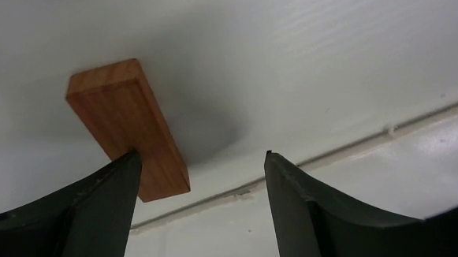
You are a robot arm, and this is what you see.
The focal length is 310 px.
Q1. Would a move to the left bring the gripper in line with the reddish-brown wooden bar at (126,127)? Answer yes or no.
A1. yes

